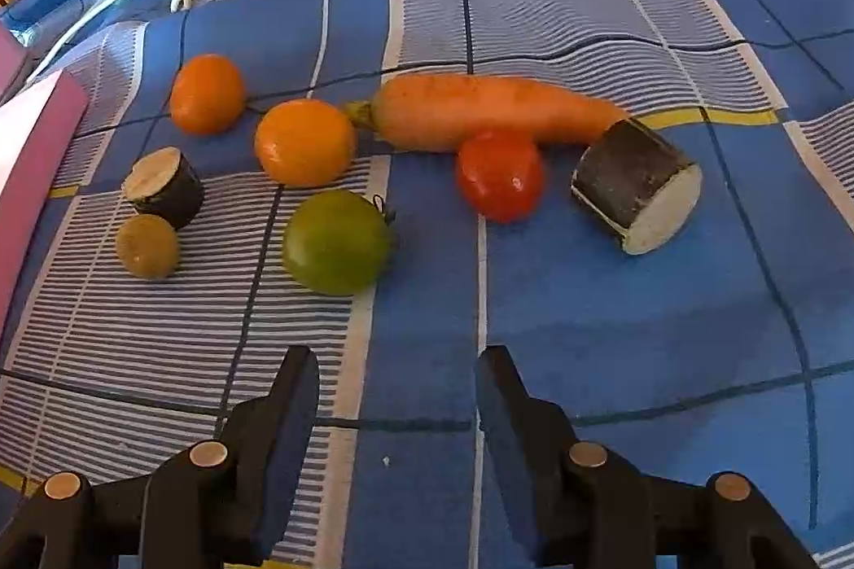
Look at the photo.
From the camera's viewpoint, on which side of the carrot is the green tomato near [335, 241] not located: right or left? right
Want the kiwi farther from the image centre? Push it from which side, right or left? right
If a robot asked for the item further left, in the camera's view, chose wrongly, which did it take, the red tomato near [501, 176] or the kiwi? the red tomato
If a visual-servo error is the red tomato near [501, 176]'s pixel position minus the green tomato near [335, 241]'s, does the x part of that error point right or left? right
